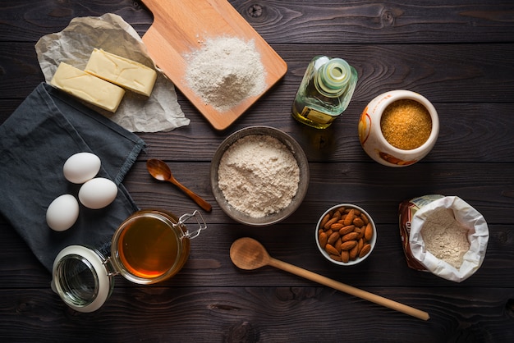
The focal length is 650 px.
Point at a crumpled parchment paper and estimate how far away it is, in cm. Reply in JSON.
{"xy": [122, 46], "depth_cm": 97.8}
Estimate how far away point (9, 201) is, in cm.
95.6
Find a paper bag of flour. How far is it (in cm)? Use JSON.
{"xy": [442, 235], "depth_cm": 94.3}
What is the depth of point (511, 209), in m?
0.99
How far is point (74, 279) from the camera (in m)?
0.91
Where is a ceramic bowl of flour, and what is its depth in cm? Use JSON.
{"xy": [259, 176], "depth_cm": 92.4}
